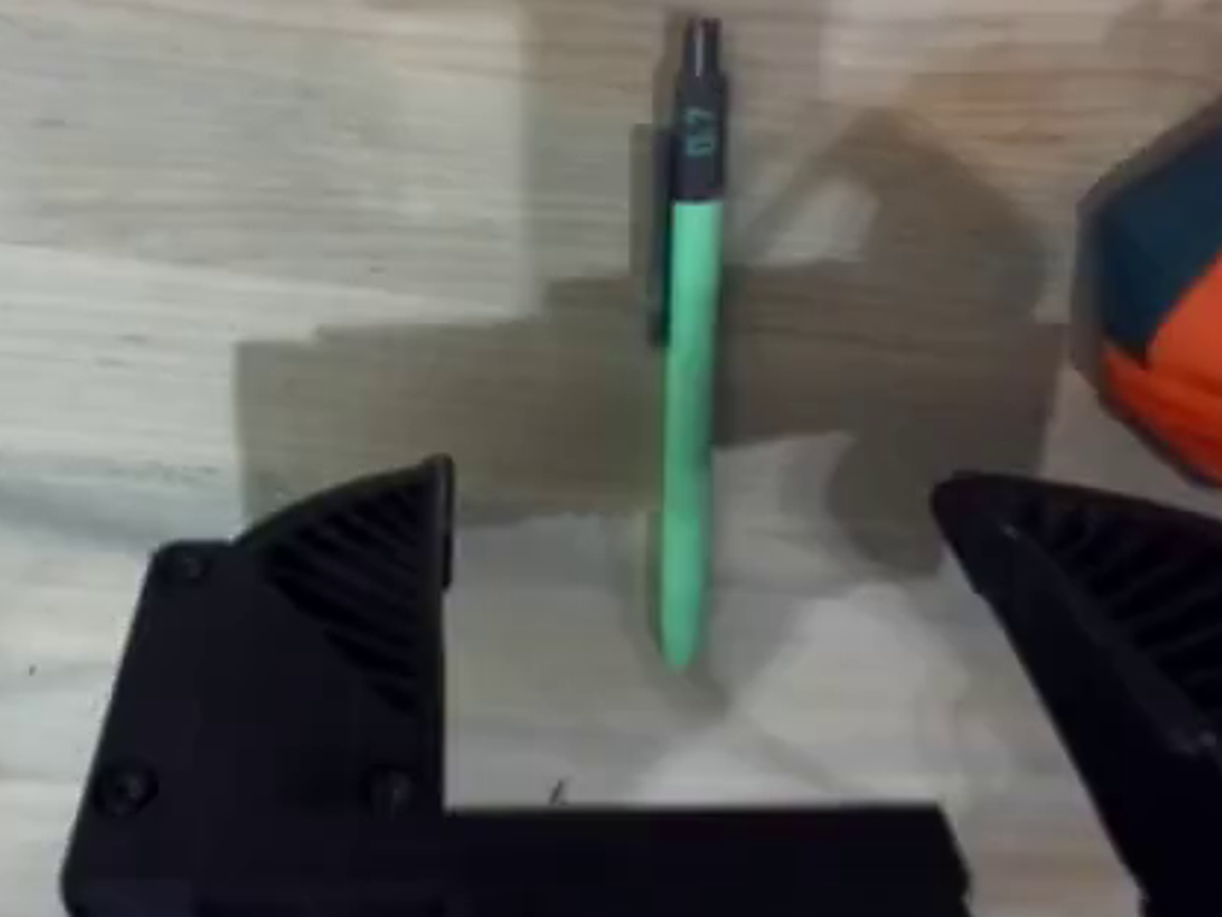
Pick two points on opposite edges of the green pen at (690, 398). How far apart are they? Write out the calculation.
Actual size ~ 14.5 cm
Endpoints: (690, 19), (690, 665)
Apparent size = 665 - 19 = 646 px
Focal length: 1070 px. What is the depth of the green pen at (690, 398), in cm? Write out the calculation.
Depth = focal length * actual size / apparent size = 1070 * 14.5 / 646 = 24.0 cm
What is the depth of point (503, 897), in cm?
10.3
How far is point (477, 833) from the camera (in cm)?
10.8
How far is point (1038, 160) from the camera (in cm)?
22.7
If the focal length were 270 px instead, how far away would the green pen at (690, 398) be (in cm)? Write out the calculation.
Depth = focal length * actual size / apparent size = 270 * 14.5 / 646 = 6.1 cm
